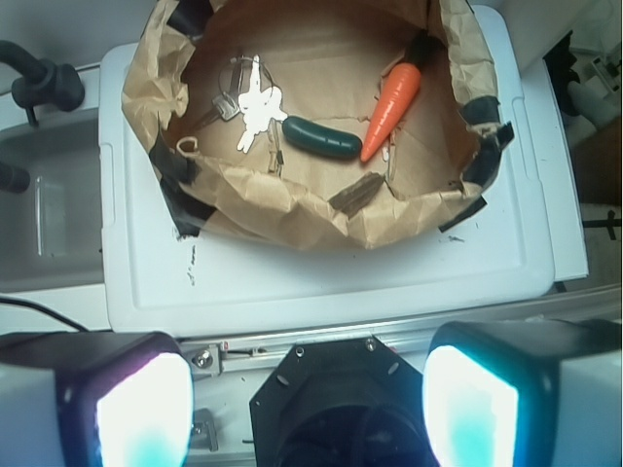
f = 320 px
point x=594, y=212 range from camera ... 29 cm
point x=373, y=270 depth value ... 29 cm
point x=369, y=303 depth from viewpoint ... 28 cm
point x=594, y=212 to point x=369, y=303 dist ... 24 cm
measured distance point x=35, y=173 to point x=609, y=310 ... 58 cm
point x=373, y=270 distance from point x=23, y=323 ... 34 cm
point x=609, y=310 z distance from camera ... 28 cm
